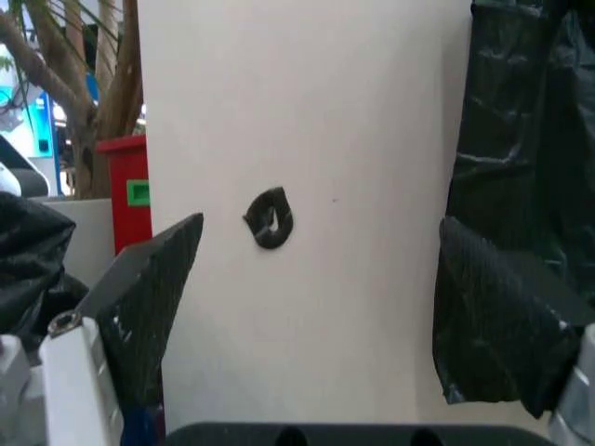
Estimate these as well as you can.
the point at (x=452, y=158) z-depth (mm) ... 408
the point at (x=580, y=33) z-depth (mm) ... 333
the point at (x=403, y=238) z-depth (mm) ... 421
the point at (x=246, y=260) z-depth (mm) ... 446
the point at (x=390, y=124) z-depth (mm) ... 409
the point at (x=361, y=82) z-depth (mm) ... 407
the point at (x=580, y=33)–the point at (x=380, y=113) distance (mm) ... 217
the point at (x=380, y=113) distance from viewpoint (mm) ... 408
